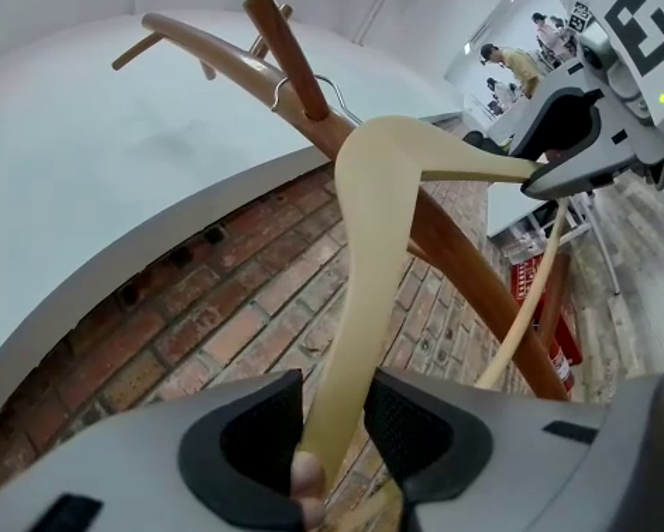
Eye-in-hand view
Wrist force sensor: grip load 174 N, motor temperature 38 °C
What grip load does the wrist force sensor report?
174 N

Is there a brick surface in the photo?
Yes, there is.

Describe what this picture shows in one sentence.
Grippers with black pads hold a cream-coloured hanger-like object near a brown wooden rack, with a brick wall behind it and people in the background.

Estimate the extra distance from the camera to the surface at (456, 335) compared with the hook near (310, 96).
16.8 in.

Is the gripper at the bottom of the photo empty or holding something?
Holding something

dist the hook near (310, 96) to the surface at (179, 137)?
11.6 in.

